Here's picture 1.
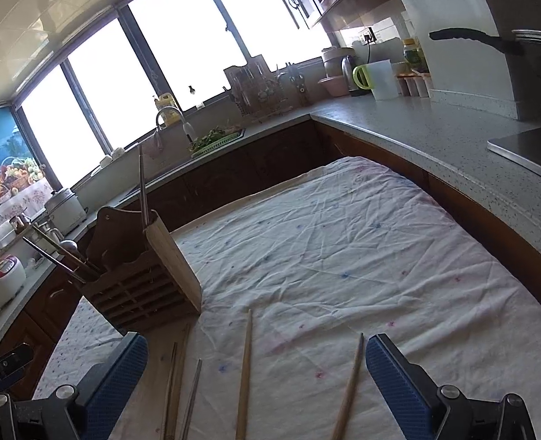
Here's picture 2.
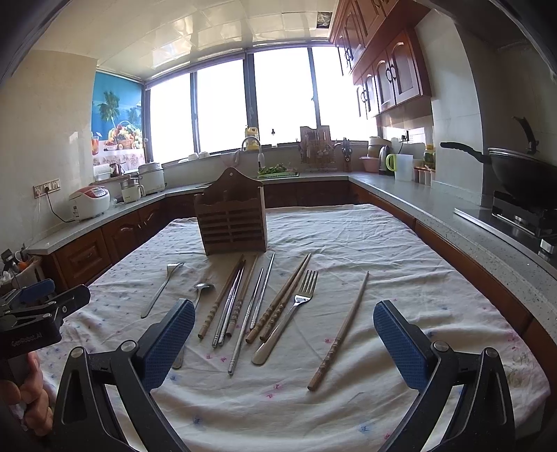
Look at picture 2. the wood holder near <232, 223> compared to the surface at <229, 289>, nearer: surface at <229, 289>
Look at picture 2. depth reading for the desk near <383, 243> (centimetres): 43.8
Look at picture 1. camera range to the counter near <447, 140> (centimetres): 39.9
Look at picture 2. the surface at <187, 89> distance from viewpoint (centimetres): 184.3
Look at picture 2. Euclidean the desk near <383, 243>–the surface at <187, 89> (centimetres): 258.5
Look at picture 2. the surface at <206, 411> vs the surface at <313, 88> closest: surface at <206, 411>
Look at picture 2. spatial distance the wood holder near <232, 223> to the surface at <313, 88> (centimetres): 205.0
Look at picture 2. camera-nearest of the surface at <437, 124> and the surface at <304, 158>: surface at <437, 124>
